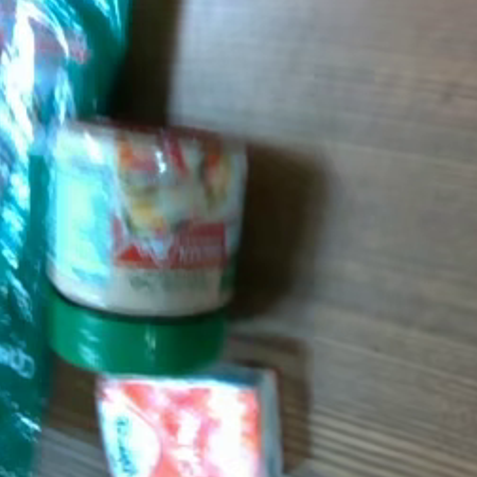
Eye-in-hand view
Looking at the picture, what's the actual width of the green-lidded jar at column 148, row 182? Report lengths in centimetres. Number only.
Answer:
6.3
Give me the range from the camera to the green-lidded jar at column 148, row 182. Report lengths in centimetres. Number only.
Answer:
19.5
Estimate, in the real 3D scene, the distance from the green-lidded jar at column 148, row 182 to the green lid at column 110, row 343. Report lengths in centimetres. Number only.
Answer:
5.7
